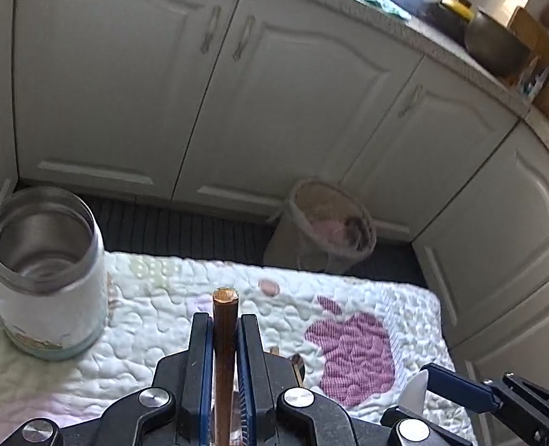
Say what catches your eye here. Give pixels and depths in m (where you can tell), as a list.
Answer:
- quilted cover [166, 320]: 0.347 m
- white steel-rimmed cup [47, 272]
- long brown wooden chopstick [225, 375]: 0.114 m
- bin [324, 235]

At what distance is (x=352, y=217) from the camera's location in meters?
1.092

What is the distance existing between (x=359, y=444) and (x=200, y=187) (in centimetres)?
100.9

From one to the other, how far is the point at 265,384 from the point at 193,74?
0.791 meters

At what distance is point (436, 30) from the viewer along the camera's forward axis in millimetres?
987

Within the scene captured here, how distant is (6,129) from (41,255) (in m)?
0.681

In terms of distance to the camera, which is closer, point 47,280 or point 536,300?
point 47,280

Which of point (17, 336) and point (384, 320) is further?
point (384, 320)

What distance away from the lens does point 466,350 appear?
1078mm

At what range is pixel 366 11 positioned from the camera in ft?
2.232

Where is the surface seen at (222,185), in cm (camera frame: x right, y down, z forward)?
(-14.6, -10.5, 104.9)

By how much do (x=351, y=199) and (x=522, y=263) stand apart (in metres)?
0.577

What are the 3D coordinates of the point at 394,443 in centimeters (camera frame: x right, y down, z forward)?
(2.7, 4.6, 6.7)

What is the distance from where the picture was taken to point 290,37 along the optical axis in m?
0.732

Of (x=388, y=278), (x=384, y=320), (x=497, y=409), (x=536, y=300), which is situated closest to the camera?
(x=497, y=409)

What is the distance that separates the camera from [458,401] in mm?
204

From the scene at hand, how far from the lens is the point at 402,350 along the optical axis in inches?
17.81

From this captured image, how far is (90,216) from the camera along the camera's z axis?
0.241 meters
